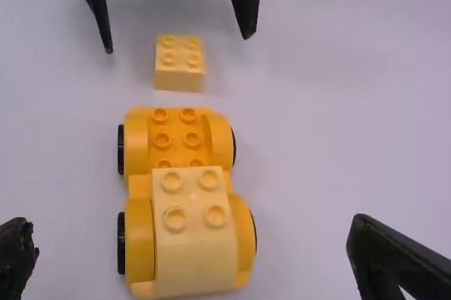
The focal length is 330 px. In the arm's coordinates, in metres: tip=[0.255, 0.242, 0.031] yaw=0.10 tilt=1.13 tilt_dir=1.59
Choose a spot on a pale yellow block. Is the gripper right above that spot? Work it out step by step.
Pale yellow block: pixel (196, 238)
Where the gripper would land: (174, 267)
Error right in the image ~ 0.008 m
Error up in the image ~ 0.010 m
Image right, in the arm's axes = (cos(yaw), sin(yaw)) = (cos(0.10), sin(0.10)) = (0.995, 0.100)
Image up, in the arm's axes = (-sin(yaw), cos(yaw)) = (-0.100, 0.995)
Move = error right * image right + error up * image up = 0.008 * (0.995, 0.100) + 0.010 * (-0.100, 0.995) = (0.007, 0.011) m
New position = tip + move = (0.255, 0.242) + (0.007, 0.011) = (0.262, 0.253) m
Distance to move = sqrt(0.007**2 + 0.011**2) = 0.013 m
Lined up (within 0.02 m)? 0.013 < 0.02, so yes
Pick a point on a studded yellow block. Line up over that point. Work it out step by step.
Studded yellow block: pixel (181, 55)
Where the gripper would land: (174, 267)
Error right in the image ~ 0.002 m
Error up in the image ~ 0.133 m
Image right, in the arm's axes = (cos(yaw), sin(yaw)) = (cos(0.10), sin(0.10)) = (0.995, 0.100)
Image up, in the arm's axes = (-sin(yaw), cos(yaw)) = (-0.100, 0.995)
Move = error right * image right + error up * image up = 0.002 * (0.995, 0.100) + 0.133 * (-0.100, 0.995) = (-0.011, 0.133) m
New position = tip + move = (0.255, 0.242) + (-0.011, 0.133) = (0.244, 0.375) m
Distance to move = sqrt((-0.011)**2 + 0.133**2) = 0.133 m
Lined up before moving (within 0.02 m)? 0.133 >= 0.02, so no
